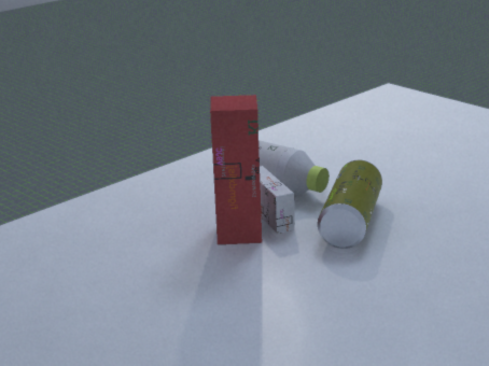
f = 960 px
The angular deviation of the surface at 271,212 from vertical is 0°.
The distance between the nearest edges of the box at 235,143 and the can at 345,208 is 61 millimetres.
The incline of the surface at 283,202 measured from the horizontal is 90°.
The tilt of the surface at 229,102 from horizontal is 0°.
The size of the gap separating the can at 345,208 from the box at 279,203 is 33 millimetres.
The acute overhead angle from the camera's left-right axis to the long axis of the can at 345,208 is 74°.
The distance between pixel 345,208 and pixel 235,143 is 134 millimetres.
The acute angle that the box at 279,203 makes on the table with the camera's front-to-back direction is 21°.
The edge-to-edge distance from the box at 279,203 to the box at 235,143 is 6 millimetres.
